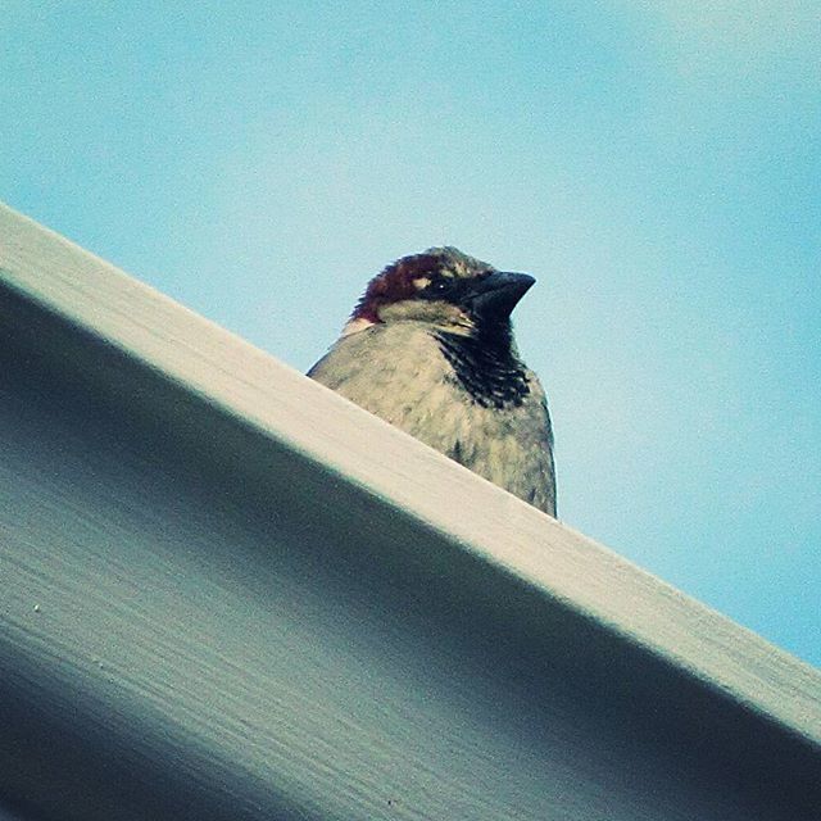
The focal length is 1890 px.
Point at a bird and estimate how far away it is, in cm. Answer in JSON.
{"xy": [449, 367], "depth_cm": 35.9}
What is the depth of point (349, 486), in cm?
20.5
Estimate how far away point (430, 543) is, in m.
0.206
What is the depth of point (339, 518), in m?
0.206
